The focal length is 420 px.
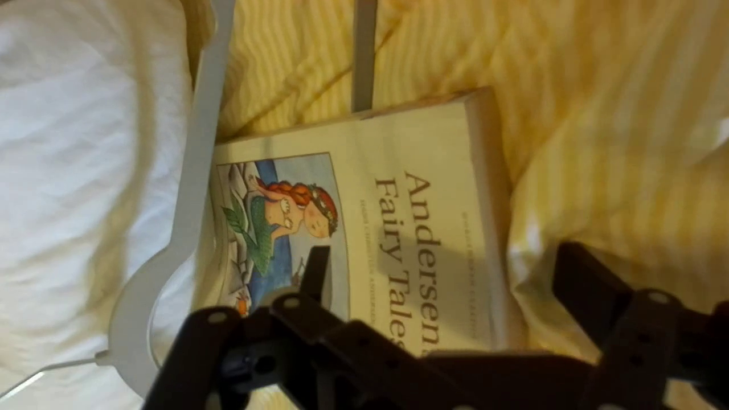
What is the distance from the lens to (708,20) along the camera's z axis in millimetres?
100

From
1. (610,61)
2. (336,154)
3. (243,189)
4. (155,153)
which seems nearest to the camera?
(610,61)

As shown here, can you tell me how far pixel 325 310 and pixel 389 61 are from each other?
0.381 feet

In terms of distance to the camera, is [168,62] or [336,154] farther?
[168,62]

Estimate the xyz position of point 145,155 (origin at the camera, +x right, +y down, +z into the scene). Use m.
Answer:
(-0.111, -0.026, 0.209)

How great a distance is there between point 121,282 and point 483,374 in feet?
0.666

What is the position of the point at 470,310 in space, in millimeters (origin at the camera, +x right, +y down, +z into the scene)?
(40, 40, 164)

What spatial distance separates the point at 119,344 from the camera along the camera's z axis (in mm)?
214

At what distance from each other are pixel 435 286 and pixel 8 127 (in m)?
0.179

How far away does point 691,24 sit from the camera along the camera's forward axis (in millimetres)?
102

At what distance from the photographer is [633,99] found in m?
0.112

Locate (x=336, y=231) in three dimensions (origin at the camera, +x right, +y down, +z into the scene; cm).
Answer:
(-1.5, 1.1, 20.0)

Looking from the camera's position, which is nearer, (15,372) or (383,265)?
(383,265)

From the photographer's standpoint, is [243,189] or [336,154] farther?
[243,189]

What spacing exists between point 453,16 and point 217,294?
0.225 m

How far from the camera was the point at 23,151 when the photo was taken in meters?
0.170

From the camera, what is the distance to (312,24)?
19.7 cm

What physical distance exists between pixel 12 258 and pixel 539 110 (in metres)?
0.229

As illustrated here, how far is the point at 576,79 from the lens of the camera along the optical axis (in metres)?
0.127

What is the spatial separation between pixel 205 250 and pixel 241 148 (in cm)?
8.4

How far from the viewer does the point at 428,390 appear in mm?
75

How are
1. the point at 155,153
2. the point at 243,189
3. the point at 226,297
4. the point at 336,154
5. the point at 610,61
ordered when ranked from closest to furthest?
the point at 610,61 < the point at 336,154 < the point at 155,153 < the point at 243,189 < the point at 226,297

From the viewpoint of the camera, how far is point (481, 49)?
0.149 m
